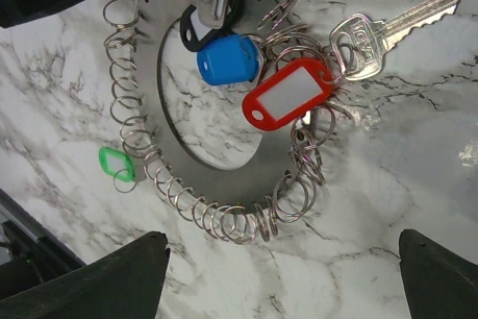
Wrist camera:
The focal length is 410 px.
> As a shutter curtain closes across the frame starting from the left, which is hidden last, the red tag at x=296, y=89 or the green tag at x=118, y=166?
The red tag
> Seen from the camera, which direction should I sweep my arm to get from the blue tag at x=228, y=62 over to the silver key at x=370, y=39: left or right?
Right
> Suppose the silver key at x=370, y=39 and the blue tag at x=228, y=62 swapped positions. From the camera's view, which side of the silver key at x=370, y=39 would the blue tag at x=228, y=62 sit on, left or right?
Right
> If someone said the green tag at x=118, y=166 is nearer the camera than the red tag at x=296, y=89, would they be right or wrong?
Wrong
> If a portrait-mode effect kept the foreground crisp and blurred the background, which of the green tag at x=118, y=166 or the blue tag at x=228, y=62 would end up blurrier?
The green tag
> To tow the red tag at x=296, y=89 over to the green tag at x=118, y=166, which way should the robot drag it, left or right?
Left
